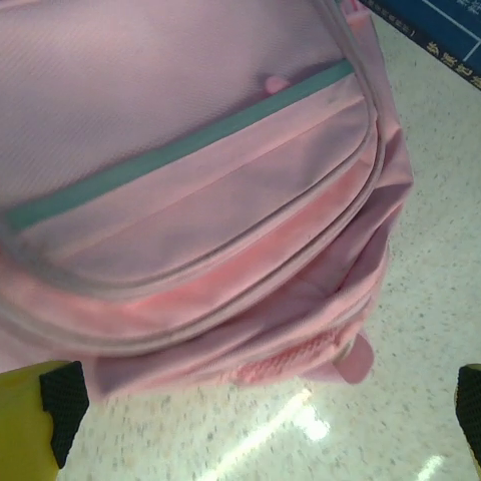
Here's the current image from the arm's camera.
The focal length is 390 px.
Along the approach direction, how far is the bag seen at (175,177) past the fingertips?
About 11.2 centimeters
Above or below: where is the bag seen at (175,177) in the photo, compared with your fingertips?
Above
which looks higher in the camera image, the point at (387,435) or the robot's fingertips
The robot's fingertips
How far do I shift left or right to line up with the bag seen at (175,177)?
Left 4.4 centimeters
